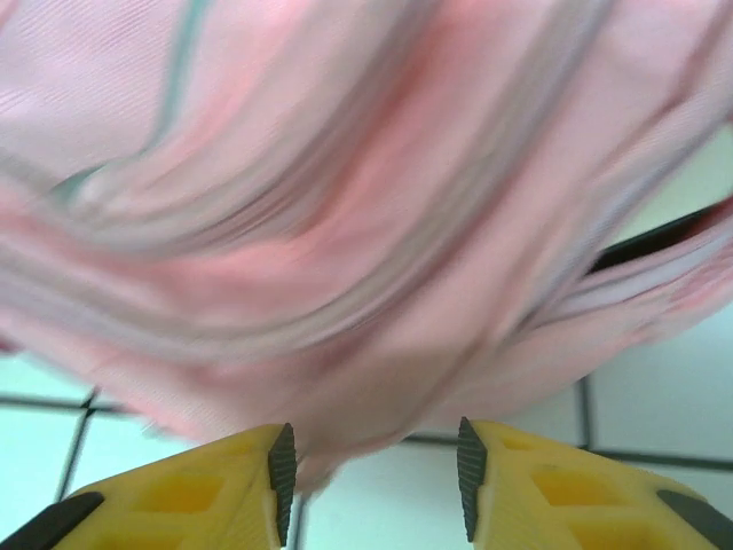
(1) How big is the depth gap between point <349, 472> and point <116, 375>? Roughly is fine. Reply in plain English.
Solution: 0.04m farther.
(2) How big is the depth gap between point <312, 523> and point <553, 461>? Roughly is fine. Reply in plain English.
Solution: 0.09m farther.
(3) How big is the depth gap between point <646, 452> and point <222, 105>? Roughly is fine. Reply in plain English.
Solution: 0.04m farther.
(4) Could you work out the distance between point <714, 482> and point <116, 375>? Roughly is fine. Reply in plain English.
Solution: Roughly 0.19m.
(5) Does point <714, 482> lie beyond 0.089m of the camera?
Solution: Yes
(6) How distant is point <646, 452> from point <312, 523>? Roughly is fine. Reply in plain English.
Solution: I'd say 0.12m.
